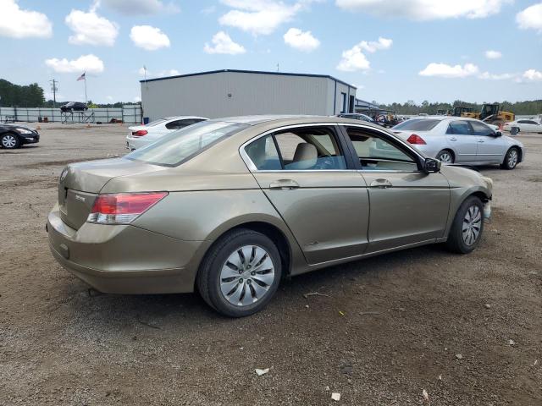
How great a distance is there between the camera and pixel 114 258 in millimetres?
2928

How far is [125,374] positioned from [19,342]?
0.92 metres

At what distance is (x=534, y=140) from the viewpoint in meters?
31.7

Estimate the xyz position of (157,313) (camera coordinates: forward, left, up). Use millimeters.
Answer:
(3527, 901, -881)

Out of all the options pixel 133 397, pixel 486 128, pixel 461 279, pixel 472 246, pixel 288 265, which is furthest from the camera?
pixel 486 128

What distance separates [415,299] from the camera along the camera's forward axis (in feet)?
12.7

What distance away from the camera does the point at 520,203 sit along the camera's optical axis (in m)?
8.20

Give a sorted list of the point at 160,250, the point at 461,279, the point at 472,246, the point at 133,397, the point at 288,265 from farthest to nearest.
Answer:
1. the point at 472,246
2. the point at 461,279
3. the point at 288,265
4. the point at 160,250
5. the point at 133,397

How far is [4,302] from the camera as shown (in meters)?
3.67

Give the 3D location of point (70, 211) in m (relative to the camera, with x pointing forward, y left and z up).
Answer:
(3.30, 1.50, -0.06)

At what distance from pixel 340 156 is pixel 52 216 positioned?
2531 millimetres

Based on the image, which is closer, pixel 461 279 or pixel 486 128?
pixel 461 279

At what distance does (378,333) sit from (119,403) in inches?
72.1

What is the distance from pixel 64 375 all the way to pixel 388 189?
303 cm

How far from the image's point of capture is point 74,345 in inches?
120

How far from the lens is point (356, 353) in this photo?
3.01 m

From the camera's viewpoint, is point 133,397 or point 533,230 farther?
point 533,230

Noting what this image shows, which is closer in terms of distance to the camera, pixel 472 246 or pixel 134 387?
pixel 134 387

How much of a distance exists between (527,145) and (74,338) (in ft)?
96.4

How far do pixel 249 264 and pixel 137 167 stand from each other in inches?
44.3

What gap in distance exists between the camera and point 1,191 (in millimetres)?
8422

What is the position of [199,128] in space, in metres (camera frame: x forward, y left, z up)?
(4.18, 0.68, 0.70)

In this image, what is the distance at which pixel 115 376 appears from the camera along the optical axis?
2707 millimetres
